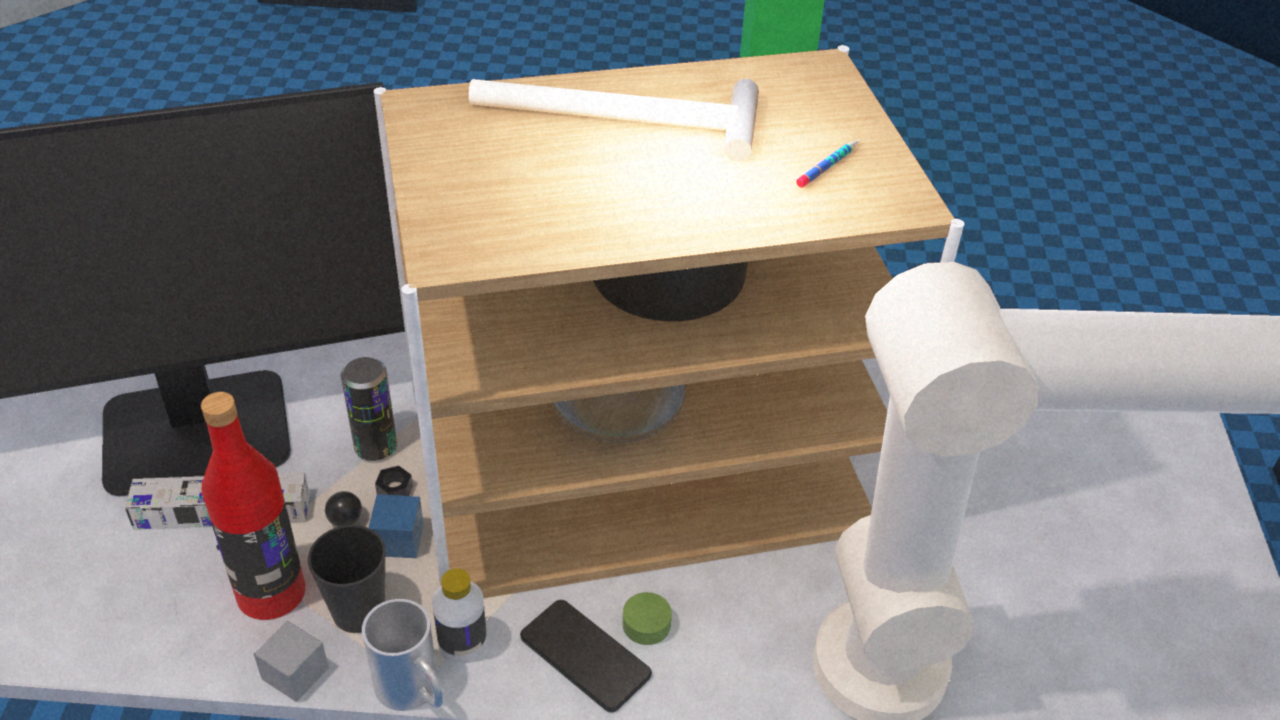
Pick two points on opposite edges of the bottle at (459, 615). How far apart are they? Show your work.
Actual size ≈ 5.2 cm
Edge pixels: (434, 619), (484, 612)
Size in the image = √((484 − 434)² + (619 − 612)²) = 50 px
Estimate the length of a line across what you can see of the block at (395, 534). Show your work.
Actual size ≈ 6.9 cm
Edge pixels: (394, 556), (397, 495)
Size in the image = √((397 − 394)² + (556 − 495)²) = 61 px
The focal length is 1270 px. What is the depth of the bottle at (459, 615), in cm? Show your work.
Distance = focal length × actual size ÷ size in the image = 1270 × 5.2 ÷ 50 = 132.1 cm
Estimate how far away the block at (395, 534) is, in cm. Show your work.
Distance = focal length × actual size ÷ size in the image = 1270 × 6.9 ÷ 61 = 143.7 cm
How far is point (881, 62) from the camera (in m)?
4.029
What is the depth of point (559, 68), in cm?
394.3
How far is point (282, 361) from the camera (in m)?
1.686
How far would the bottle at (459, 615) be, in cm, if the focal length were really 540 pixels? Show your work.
Distance = focal length × actual size ÷ size in the image = 540 × 5.2 ÷ 50 = 56.2 cm
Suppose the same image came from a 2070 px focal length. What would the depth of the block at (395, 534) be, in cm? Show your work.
Distance = focal length × actual size ÷ size in the image = 2070 × 6.9 ÷ 61 = 234.1 cm
